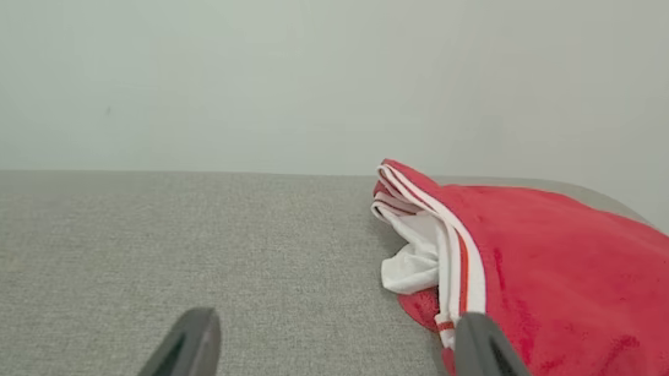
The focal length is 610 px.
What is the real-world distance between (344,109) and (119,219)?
0.332 metres

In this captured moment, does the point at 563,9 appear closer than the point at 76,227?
No

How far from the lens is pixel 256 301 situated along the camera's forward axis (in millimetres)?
289

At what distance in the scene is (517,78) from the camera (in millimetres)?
653

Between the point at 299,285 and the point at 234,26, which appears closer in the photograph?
the point at 299,285

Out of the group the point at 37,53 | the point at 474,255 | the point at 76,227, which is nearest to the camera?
the point at 474,255

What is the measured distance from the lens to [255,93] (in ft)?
2.053

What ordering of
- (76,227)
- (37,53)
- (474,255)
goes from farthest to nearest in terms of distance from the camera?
1. (37,53)
2. (76,227)
3. (474,255)

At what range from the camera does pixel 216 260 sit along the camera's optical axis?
0.321 metres

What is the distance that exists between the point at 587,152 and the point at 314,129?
0.320 m

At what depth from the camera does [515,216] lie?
31.9 centimetres

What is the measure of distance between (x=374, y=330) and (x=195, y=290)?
0.089m

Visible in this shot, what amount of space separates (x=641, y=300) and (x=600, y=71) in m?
0.447

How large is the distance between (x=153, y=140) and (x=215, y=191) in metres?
0.251

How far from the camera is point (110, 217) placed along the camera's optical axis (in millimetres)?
361

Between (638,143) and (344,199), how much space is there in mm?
458

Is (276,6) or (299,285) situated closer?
(299,285)

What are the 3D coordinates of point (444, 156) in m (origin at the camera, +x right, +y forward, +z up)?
(0.122, 0.678, 0.034)

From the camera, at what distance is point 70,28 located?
0.580 m

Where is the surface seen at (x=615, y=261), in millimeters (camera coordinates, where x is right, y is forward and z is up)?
(140, 296, -37)

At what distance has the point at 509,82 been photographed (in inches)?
25.70

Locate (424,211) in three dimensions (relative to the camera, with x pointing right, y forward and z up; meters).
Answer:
(0.047, 0.319, -0.013)

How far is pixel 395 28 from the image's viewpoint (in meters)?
0.615
